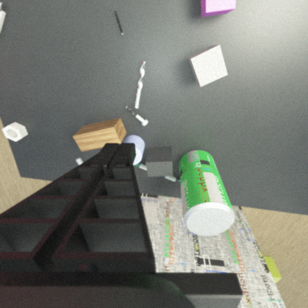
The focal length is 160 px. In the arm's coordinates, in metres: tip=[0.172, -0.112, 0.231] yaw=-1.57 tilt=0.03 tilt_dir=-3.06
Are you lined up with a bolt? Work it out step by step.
Bolt: at (137, 116)
Spot straight below the gripper: (145, 97)
Error right in the picture ≈ -0.013 m
Error up in the picture ≈ -0.028 m
Picture right, in the arm's axes = (cos(yaw), sin(yaw)) = (cos(-1.57), sin(-1.57)) = (0.001, -1.000)
Picture up, in the arm's axes = (-sin(yaw), cos(yaw)) = (1.000, 0.001)
Move = error right · picture right + error up · picture up = -0.013 · (0.001, -1.000) + (-0.028) · (1.000, 0.001) = (-0.028, 0.013) m
New position = tip + move = (0.172, -0.112) + (-0.028, 0.013) = (0.144, -0.099) m
Length of the move = √((-0.028)² + 0.013²) = 0.031 m
Lined up (within 0.02 m)? 0.031 ≥ 0.02, so no
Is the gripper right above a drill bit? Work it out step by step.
Drill bit: at (139, 86)
Spot straight below the gripper: (145, 97)
Error right in the picture ≈ -0.007 m
Error up in the picture ≈ 0.018 m
Picture right, in the arm's axes = (cos(yaw), sin(yaw)) = (cos(-1.57), sin(-1.57)) = (0.001, -1.000)
Picture up, in the arm's axes = (-sin(yaw), cos(yaw)) = (1.000, 0.001)
Move = error right · picture right + error up · picture up = -0.007 · (0.001, -1.000) + 0.018 · (1.000, 0.001) = (0.018, 0.007) m
New position = tip + move = (0.172, -0.112) + (0.018, 0.007) = (0.190, -0.105) m
Length of the move = √(0.018² + 0.007²) = 0.019 m
Lined up (within 0.02 m)? 0.019 < 0.02, so yes
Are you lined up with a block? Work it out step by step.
Block: at (100, 134)
Spot straight below the gripper: (145, 97)
Error right in the picture ≈ -0.066 m
Error up in the picture ≈ -0.046 m
Picture right, in the arm's axes = (cos(yaw), sin(yaw)) = (cos(-1.57), sin(-1.57)) = (0.001, -1.000)
Picture up, in the arm's axes = (-sin(yaw), cos(yaw)) = (1.000, 0.001)
Move = error right · picture right + error up · picture up = -0.066 · (0.001, -1.000) + (-0.046) · (1.000, 0.001) = (-0.046, 0.066) m
New position = tip + move = (0.172, -0.112) + (-0.046, 0.066) = (0.126, -0.046) m
Length of the move = √((-0.046)² + 0.066²) = 0.080 m
Lined up (within 0.02 m)? 0.080 ≥ 0.02, so no
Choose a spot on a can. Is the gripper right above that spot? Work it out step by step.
Can: at (203, 195)
Spot straight below the gripper: (145, 97)
Error right in the picture ≈ 0.081 m
Error up in the picture ≈ -0.094 m
Picture right, in the arm's axes = (cos(yaw), sin(yaw)) = (cos(-1.57), sin(-1.57)) = (0.001, -1.000)
Picture up, in the arm's axes = (-sin(yaw), cos(yaw)) = (1.000, 0.001)
Move = error right · picture right + error up · picture up = 0.081 · (0.001, -1.000) + (-0.094) · (1.000, 0.001) = (-0.094, -0.081) m
New position = tip + move = (0.172, -0.112) + (-0.094, -0.081) = (0.078, -0.193) m
Length of the move = √((-0.094)² + (-0.081)²) = 0.124 m
Lined up (within 0.02 m)? 0.124 ≥ 0.02, so no
